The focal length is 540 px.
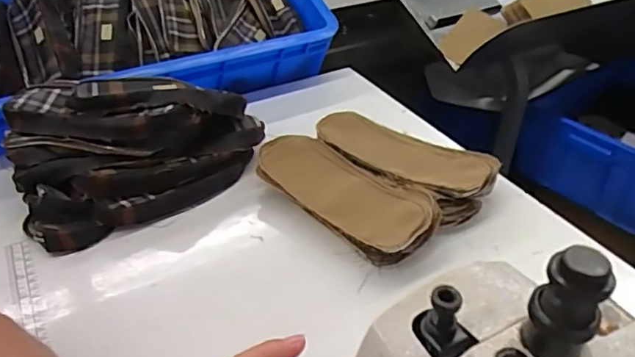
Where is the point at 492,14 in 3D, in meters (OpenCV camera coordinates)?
(0.372, -0.351, 1.161)

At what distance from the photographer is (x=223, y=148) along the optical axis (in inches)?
23.15

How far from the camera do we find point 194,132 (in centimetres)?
55.9

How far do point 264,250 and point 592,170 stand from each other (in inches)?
37.53

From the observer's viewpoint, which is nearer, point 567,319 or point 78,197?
point 567,319

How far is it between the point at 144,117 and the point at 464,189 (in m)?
0.324

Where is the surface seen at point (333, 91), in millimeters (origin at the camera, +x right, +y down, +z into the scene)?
(23, -124, 770)

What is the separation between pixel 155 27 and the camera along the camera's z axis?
0.752m

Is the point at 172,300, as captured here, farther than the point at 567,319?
Yes

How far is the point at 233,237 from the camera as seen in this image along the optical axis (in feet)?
1.758

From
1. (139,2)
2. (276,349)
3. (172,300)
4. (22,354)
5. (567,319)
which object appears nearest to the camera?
(567,319)

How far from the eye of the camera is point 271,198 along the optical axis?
58.1 centimetres

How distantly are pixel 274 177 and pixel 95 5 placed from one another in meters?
0.409

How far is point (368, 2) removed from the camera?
110.1 cm

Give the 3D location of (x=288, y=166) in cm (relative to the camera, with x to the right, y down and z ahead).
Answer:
(-3.1, -1.3, 57.2)

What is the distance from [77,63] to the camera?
0.714 meters

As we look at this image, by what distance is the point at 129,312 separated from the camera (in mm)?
474

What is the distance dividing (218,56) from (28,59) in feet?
0.859

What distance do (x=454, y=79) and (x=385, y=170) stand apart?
909mm

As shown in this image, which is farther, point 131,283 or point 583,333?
point 131,283

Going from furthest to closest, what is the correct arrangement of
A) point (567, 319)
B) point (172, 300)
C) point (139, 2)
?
point (139, 2) → point (172, 300) → point (567, 319)

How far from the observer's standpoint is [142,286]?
0.484 m

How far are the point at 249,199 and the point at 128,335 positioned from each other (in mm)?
186
